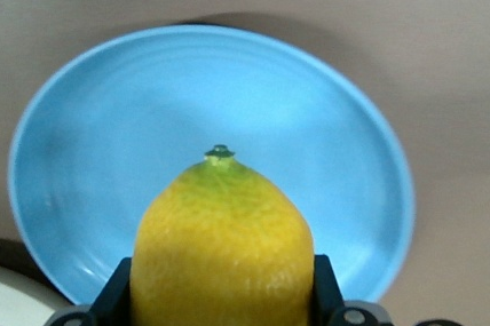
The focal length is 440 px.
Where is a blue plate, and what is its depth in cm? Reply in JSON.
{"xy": [133, 112], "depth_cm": 21.8}
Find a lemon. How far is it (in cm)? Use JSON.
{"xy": [222, 270], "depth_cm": 12.4}
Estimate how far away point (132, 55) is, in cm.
19.9
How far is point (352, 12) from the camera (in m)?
0.200
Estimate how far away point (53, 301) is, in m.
0.270
